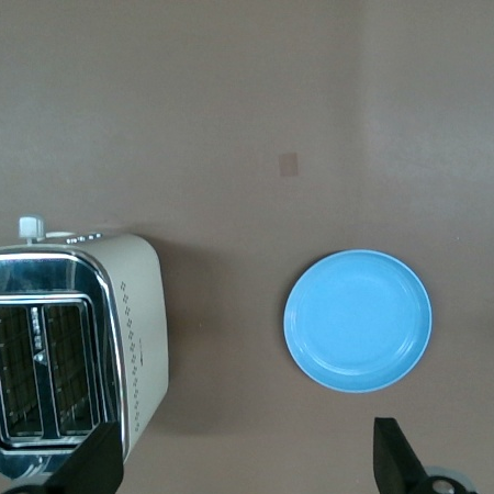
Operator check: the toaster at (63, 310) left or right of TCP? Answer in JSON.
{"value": "left"}
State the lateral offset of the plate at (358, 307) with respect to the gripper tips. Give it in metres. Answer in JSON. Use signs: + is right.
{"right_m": 0.120}
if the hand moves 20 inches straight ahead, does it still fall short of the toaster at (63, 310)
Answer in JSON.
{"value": false}
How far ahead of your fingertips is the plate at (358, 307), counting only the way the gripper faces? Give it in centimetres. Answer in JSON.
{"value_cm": 41.8}
